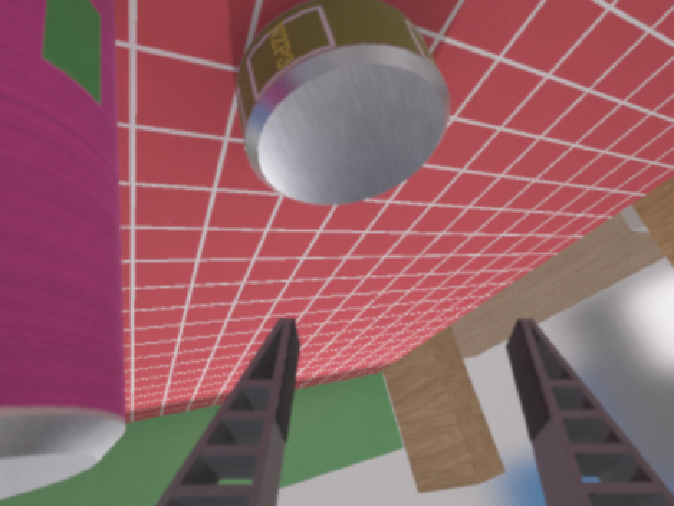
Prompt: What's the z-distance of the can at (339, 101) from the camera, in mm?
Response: 145

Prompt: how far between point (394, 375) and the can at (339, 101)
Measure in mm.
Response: 2713

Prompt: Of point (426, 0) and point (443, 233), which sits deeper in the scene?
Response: point (443, 233)

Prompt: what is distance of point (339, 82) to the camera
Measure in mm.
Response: 138

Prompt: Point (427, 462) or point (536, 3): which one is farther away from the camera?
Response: point (427, 462)

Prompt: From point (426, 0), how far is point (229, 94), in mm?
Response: 87

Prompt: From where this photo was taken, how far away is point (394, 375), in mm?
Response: 2679

